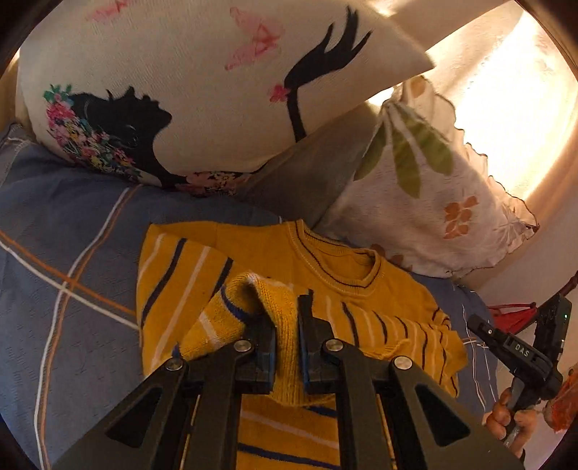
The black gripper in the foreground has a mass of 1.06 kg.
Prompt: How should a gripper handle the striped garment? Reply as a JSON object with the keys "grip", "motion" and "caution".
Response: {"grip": "pinch a fold of the fabric gently but firmly", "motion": "lift or fold it slowly and smoothly", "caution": "avoid pulling hard enough to stretch the fabric or catching the cover underneath"}

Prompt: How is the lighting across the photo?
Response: Dim and warm, brighter at upper right

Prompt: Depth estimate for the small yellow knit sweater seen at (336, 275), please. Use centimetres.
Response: 24.4 cm

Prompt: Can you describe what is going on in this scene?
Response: A black gripper is pinching part of a mustard-yellow striped garment that lies on a dark blue striped cover. Two patterned pillows rest behind it, and at the right a hand is near a second black gripper-like device.

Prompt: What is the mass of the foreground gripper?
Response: The foreground gripper has a mass of 1.06 kg.

